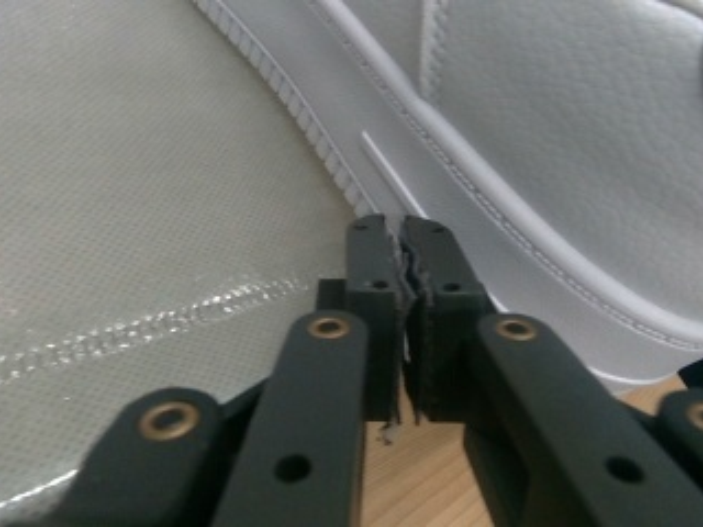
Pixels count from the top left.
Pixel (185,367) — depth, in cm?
Approx. 26.9 centimetres

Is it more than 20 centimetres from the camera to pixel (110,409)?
Yes

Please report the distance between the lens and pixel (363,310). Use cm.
Approx. 8.8 centimetres

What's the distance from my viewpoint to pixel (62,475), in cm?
Approx. 22.6 centimetres

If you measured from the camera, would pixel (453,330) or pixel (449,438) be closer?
Pixel (453,330)

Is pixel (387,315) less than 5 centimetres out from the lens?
No

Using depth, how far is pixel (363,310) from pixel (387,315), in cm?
Approx. 0.5 centimetres

